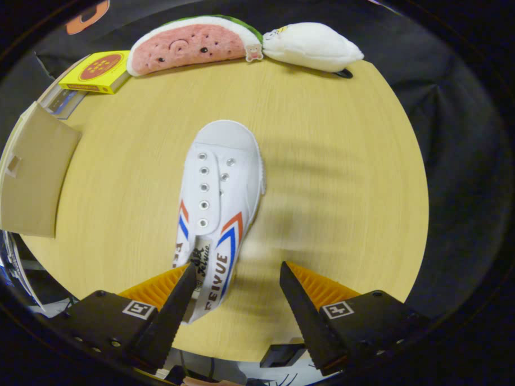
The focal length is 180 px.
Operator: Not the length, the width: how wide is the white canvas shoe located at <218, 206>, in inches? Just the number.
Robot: 2.6
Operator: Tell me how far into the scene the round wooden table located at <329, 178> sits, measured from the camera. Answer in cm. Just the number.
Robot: 20.8
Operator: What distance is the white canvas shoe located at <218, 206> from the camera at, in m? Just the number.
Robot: 0.161
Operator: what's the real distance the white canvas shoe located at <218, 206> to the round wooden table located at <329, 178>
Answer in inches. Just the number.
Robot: 5.5
